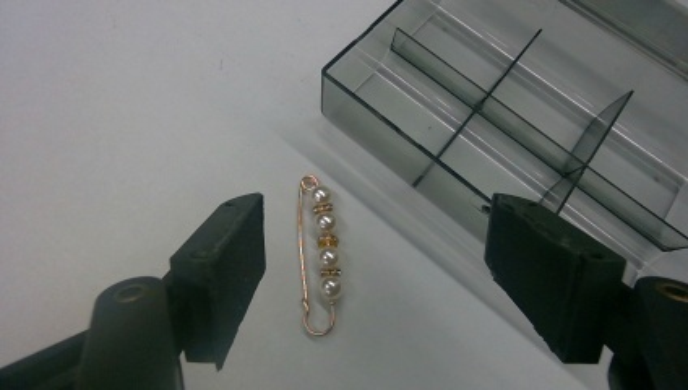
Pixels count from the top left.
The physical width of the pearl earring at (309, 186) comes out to 1.9 centimeters.
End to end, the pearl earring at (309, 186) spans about 7.5 centimeters.
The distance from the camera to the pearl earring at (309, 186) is 18.0 centimeters.
